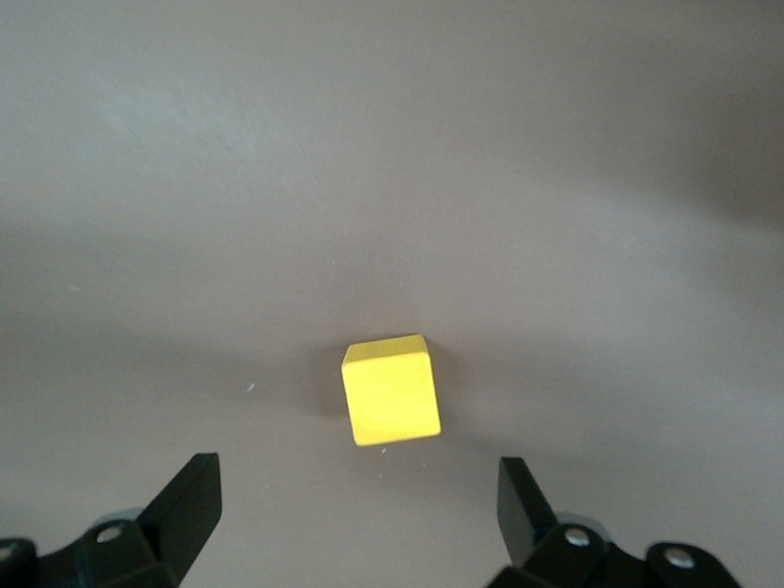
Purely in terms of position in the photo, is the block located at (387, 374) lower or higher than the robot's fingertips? higher
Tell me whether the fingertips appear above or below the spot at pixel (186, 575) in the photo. above
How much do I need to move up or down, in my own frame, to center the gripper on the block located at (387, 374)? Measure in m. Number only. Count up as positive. +0.004
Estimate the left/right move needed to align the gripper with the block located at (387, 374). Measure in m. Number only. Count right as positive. +0.008
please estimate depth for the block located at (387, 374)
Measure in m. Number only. 0.265
